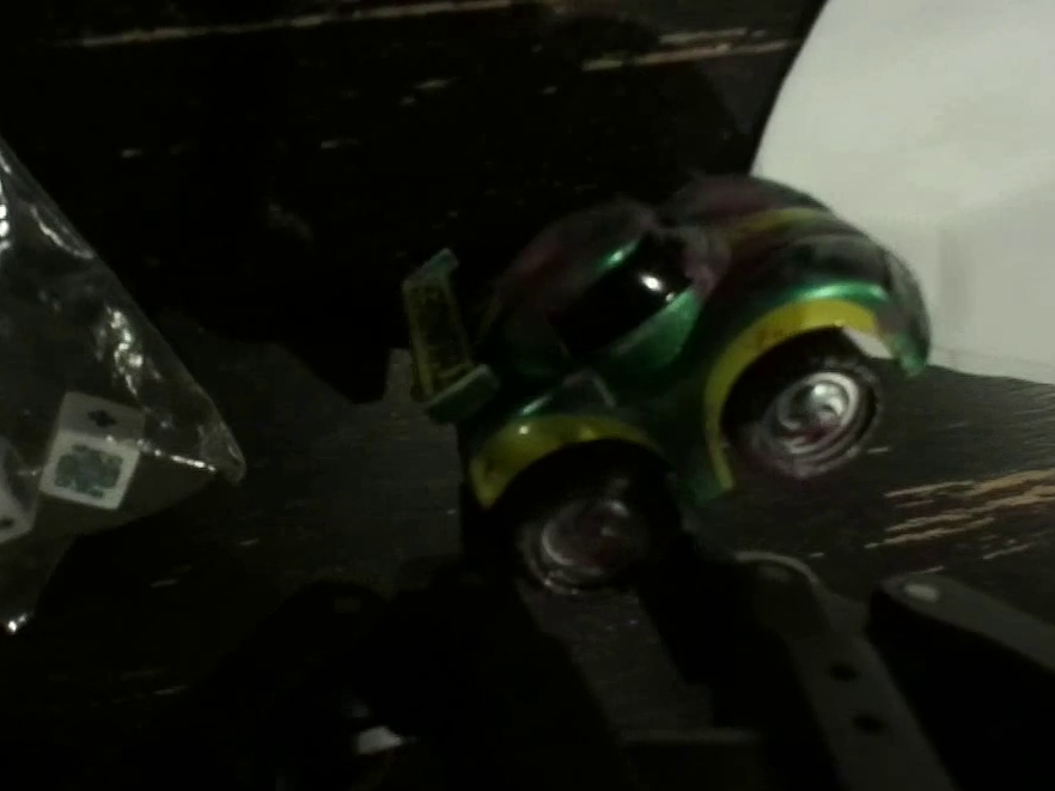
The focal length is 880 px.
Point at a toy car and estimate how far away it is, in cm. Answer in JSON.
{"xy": [672, 365], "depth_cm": 13.4}
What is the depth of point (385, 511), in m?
0.213
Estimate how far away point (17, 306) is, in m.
0.158
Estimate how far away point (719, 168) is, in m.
0.180
